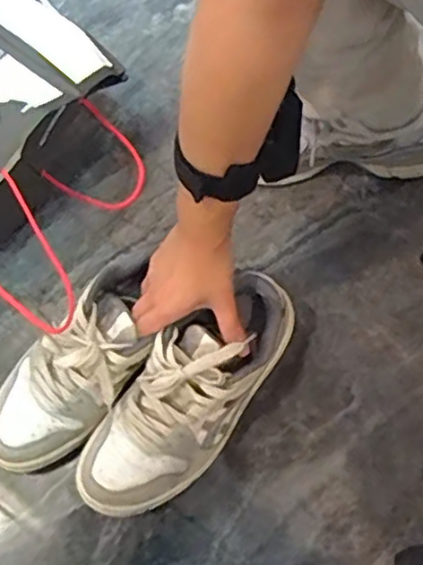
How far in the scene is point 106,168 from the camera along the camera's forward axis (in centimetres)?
74.4

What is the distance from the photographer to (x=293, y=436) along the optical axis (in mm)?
659

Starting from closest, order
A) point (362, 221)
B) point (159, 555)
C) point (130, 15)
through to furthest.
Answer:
point (159, 555), point (362, 221), point (130, 15)

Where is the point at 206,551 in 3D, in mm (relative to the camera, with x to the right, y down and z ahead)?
(-4, 238, 631)

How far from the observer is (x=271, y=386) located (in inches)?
26.40

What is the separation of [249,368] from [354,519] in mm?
185

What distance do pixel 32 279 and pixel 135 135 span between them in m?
0.202

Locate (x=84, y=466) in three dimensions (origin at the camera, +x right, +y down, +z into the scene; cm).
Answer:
(-11.0, 15.7, 60.0)

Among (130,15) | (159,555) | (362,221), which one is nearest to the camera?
(159,555)

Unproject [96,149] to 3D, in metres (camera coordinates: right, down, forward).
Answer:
(-0.133, -0.154, 0.744)

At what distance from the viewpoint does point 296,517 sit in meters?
0.638

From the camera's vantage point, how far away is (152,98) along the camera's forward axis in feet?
2.497

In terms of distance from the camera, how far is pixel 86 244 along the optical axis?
718 millimetres

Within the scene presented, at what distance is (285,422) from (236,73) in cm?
40.4

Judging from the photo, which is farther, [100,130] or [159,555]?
[100,130]

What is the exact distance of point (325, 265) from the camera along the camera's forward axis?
692mm

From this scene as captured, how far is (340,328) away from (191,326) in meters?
0.176

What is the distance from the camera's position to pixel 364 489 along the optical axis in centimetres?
64.5

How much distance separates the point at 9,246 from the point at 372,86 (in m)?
0.421

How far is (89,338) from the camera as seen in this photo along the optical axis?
586mm

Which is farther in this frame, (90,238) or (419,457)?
(90,238)

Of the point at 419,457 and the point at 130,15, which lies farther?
the point at 130,15

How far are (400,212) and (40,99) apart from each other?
39.4 cm
